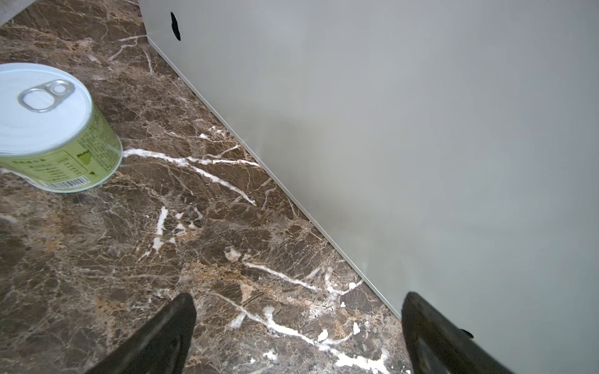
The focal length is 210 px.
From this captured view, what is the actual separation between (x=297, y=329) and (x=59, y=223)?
228mm

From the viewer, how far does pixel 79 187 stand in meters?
0.188

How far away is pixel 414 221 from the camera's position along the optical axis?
0.479 ft

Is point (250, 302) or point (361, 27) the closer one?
point (361, 27)

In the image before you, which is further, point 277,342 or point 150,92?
point 150,92

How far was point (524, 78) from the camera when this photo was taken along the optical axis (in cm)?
7.6

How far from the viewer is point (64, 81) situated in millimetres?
165

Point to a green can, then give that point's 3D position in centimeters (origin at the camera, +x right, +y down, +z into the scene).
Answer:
(55, 129), at (-17.5, -3.9, 15.1)

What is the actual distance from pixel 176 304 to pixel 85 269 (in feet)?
0.509

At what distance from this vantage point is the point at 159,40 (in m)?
0.253

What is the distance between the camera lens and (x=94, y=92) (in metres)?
0.230

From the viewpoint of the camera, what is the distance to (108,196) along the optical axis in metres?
0.198

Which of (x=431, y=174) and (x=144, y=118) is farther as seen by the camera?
(x=144, y=118)

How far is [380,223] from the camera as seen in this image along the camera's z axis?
0.557 feet

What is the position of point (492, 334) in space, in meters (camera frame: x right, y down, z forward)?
(0.148, 0.104, 0.158)

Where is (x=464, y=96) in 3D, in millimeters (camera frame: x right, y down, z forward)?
(72, -36, 90)

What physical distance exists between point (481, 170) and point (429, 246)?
0.221 ft

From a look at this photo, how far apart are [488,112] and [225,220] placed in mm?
216
